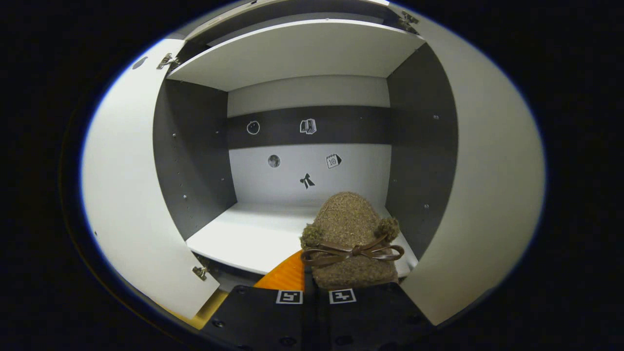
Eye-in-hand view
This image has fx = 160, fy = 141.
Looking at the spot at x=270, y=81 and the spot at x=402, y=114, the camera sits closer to the spot at x=402, y=114.
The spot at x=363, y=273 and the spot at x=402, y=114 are 0.346 metres apart.
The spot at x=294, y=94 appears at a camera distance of 0.369 metres.
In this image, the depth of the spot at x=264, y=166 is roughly 0.447 metres.
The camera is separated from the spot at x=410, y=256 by 0.215 metres.
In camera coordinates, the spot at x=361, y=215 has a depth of 0.145 metres.
